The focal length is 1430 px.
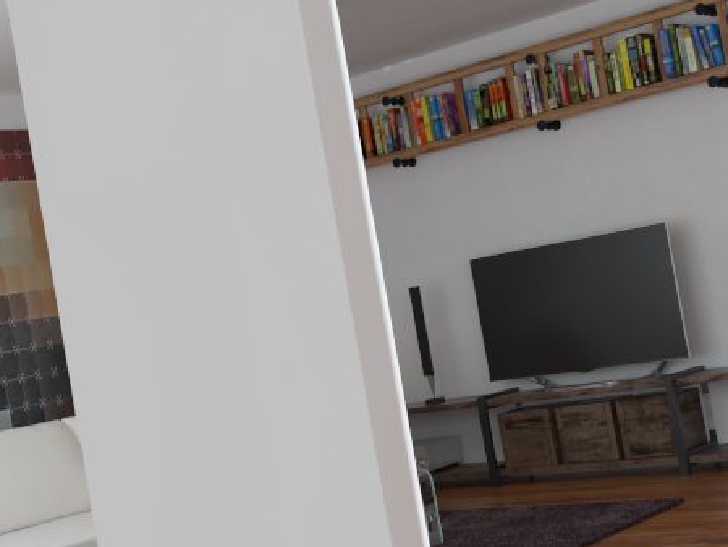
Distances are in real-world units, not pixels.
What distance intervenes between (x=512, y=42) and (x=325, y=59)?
5660 millimetres

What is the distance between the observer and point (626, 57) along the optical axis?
24.5 ft

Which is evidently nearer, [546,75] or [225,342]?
[225,342]

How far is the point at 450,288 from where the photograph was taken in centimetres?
848

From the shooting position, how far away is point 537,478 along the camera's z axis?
8.05 metres

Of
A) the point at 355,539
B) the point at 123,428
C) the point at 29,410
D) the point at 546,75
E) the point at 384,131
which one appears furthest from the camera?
the point at 384,131

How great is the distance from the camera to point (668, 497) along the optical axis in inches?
261

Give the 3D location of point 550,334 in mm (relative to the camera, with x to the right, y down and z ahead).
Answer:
(1016, 331, 7858)

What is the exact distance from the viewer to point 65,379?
744 cm

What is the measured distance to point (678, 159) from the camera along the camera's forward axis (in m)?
7.52

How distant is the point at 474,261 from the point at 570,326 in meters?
0.69

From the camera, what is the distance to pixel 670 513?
620 cm

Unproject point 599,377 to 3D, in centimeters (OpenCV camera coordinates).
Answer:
(129, 57, 791)

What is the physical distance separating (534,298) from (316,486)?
5.41 meters

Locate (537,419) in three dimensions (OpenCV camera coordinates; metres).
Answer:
(0.94, 0.79, 7.79)

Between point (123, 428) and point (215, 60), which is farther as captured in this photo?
point (123, 428)

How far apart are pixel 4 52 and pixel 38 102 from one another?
3.62m

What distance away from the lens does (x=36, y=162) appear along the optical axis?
119 inches

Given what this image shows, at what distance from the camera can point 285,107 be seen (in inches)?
101

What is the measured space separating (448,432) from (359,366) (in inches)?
242

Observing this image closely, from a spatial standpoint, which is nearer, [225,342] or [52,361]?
[225,342]

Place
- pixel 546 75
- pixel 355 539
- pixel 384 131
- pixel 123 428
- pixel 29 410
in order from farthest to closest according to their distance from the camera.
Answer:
pixel 384 131, pixel 546 75, pixel 29 410, pixel 123 428, pixel 355 539

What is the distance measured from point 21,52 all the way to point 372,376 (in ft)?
3.59
